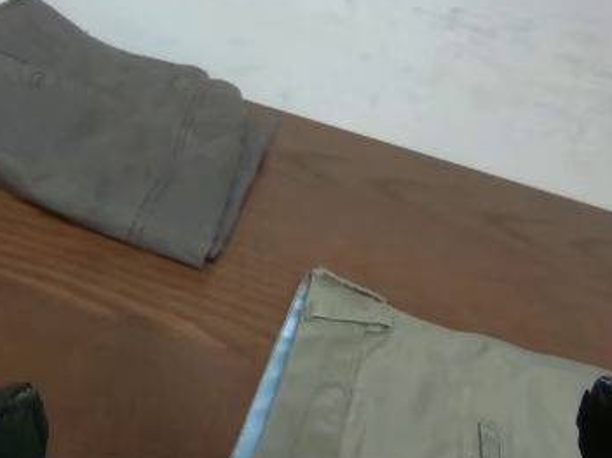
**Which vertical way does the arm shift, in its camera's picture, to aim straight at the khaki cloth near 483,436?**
down

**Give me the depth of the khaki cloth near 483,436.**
30.4 centimetres

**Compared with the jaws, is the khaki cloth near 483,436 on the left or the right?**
right

